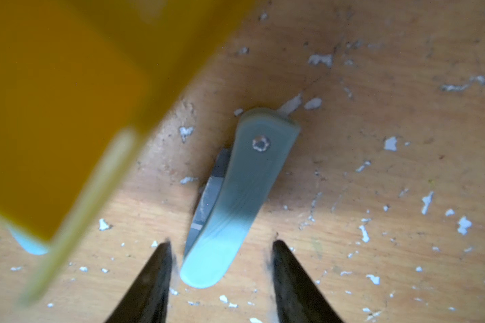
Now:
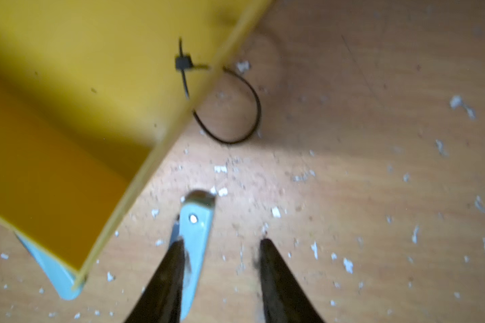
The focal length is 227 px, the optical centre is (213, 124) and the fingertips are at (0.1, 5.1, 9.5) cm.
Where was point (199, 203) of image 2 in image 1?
[272, 118]
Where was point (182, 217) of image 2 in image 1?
[239, 141]
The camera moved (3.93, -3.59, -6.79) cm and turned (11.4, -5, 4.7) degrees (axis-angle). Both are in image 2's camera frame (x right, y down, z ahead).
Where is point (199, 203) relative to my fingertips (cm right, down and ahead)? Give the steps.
Same point in image 1: (272, 118)
Lens distortion: small
With the camera's turn undone = (272, 118) rotated by (-11.4, 5, -4.7) degrees = (296, 158)
Disparity in x = 296 - 199 = 97 px
Pixels from centre = 296 - 213 = 83 px
Depth = (focal length * move right - pixels from centre * move ahead) / disparity = (227 * 3.93 - 83 * (-6.79)) / 97 = (892.11 - (-563.57)) / 97 = 1455.68 / 97 = 15.0 cm
Right of the camera ~ -1.0 cm
Down from the camera ~ 4.9 cm
Offset = (right, down, depth) - fingertips = (-1.0, 4.9, 15.0) - (0.1, 5.1, 9.5) = (-1.1, -0.2, 5.5) cm
Is that point where the fingertips would close? no
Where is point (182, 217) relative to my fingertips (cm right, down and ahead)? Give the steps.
Same point in image 1: (239, 141)
Lens distortion: small
With the camera's turn undone = (239, 141) rotated by (-11.4, 5, -4.7) degrees = (264, 185)
Disparity in x = 264 - 182 = 82 px
Pixels from centre = 264 - 213 = 51 px
Depth = (focal length * move right - pixels from centre * move ahead) / disparity = (227 * 3.93 - 51 * (-6.79)) / 82 = (892.11 - (-346.29)) / 82 = 1238.4 / 82 = 15.1 cm
Right of the camera ~ -2.1 cm
Down from the camera ~ 5.8 cm
Offset = (right, down, depth) - fingertips = (-2.1, 5.8, 15.1) - (0.1, 5.1, 9.5) = (-2.2, 0.7, 5.6) cm
Is that point where the fingertips would close? no
